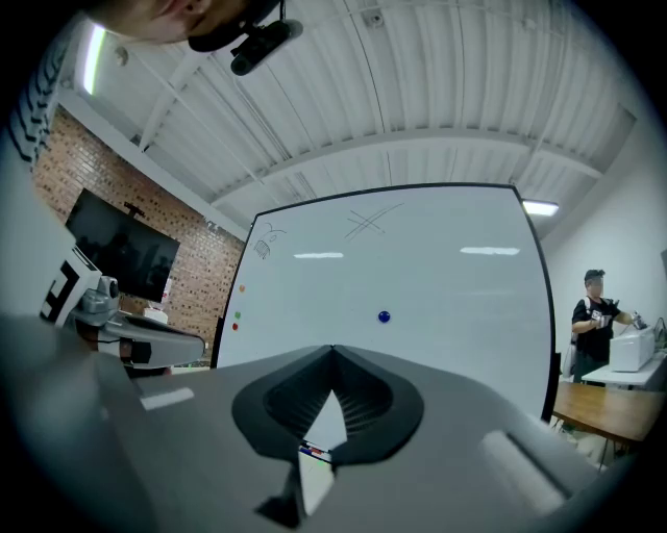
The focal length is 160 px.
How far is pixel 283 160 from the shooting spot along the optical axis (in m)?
1.755

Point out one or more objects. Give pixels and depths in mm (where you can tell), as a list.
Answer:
- person (596, 313)
- small blue magnet (385, 318): 394 mm

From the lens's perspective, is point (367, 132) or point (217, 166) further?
point (217, 166)

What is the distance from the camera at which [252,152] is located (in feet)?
5.322

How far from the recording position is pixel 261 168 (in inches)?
72.05

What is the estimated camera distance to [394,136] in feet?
4.242

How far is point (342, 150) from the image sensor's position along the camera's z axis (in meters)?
1.460

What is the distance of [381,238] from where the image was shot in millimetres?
490

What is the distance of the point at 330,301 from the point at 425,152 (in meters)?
2.075

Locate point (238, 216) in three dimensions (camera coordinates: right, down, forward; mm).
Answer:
(-1832, -929, 2640)

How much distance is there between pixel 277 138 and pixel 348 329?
81.95 inches

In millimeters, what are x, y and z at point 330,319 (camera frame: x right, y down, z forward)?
(-12, 159, 447)

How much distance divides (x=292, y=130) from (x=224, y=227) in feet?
6.839

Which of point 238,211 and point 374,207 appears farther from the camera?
point 238,211

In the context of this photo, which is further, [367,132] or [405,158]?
[405,158]

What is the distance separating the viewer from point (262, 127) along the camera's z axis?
134.3 cm

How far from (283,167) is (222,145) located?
0.877m

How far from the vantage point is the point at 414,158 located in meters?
1.592
